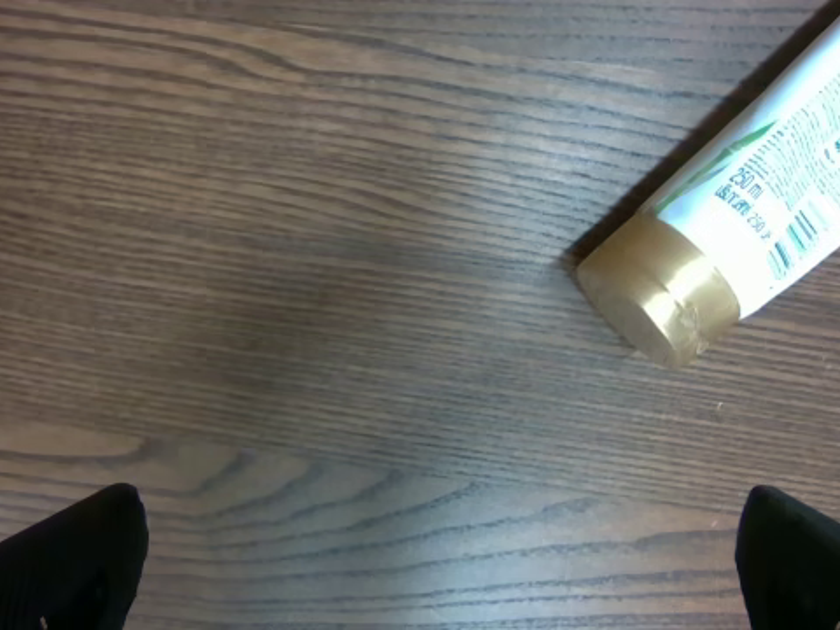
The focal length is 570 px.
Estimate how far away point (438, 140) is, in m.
0.211
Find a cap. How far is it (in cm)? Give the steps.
Location: (658, 289)
Opposite edges: (611, 236), (707, 345)
Size in the image = sqrt((707 - 611)^2 + (345 - 236)^2) = 145 px
Physical size ≈ 4.5 cm
Distance = focal length * physical size / size in the image = 570 * 4.5 / 145 = 17.7 cm
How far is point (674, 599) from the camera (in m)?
0.238
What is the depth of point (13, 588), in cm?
7.1
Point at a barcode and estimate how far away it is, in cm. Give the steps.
Location: (809, 224)
Opposite edges: (774, 275), (821, 208)
Size in the image = sqrt((821 - 774)^2 + (275 - 208)^2) = 82 px
Physical size ≈ 2.6 cm
Distance = focal length * physical size / size in the image = 570 * 2.6 / 82 = 18.1 cm
